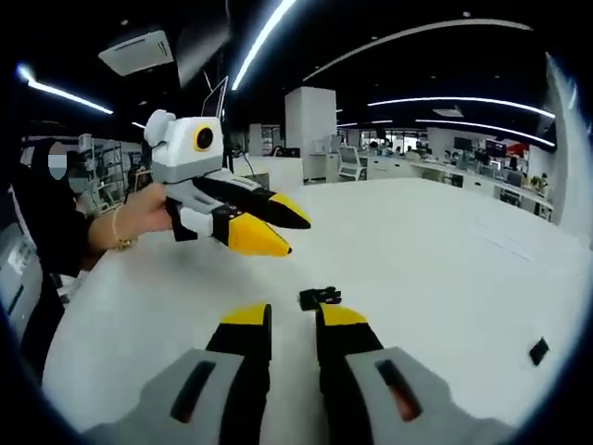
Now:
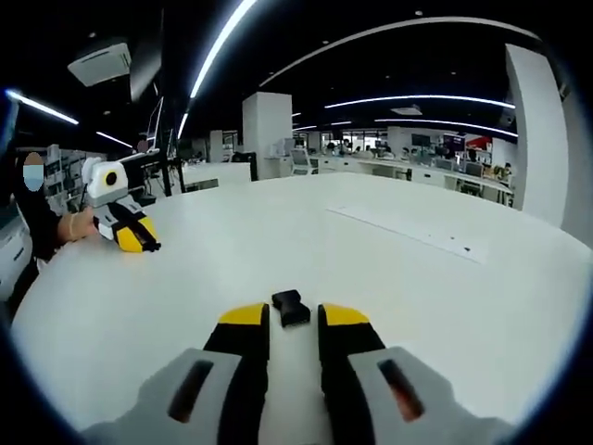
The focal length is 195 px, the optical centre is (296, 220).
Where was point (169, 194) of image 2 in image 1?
hidden
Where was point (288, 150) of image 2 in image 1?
[335, 147]
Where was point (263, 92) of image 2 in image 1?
[308, 86]
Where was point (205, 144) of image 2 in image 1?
[244, 137]
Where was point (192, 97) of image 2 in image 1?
[233, 90]
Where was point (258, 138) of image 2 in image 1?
[303, 133]
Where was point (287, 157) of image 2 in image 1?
[334, 154]
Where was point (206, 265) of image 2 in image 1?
[446, 321]
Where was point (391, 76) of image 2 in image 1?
[436, 76]
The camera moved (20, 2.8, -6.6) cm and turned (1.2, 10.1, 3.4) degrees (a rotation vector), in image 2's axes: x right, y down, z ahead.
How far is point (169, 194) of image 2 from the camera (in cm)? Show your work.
Match in image 1: hidden, so can't triangulate
Depth by eye ≈ 90.4 cm
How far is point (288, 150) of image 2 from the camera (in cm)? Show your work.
Match in image 1: (335, 147)
Lens distortion: small
Without the rotation = (335, 147) rotated by (-1.2, -10.1, -3.4) degrees = (296, 152)
Shift in x = 296 - 288 = 8 px, too small to triangulate
Depth by eye ≈ 423.4 cm
